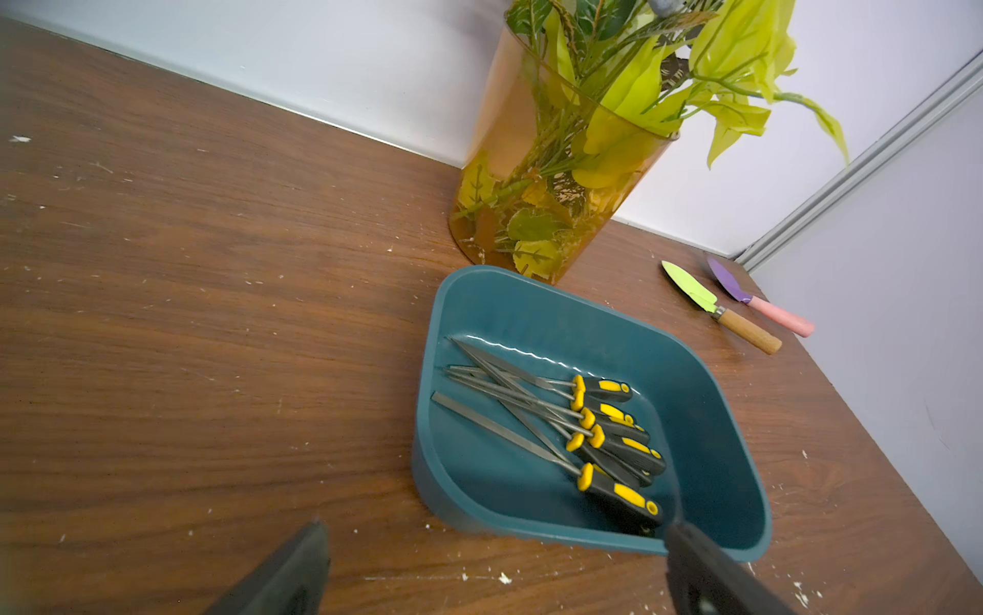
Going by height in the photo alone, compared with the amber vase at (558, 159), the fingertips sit lower.
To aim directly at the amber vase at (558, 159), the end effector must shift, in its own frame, up.
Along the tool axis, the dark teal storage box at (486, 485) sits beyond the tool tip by 9.8 cm.
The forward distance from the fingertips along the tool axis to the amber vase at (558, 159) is 24.5 cm.
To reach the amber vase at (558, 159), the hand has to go right.
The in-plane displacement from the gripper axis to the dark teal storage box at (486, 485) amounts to 0.4 cm to the left and 9.8 cm down.
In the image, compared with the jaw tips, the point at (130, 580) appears lower.
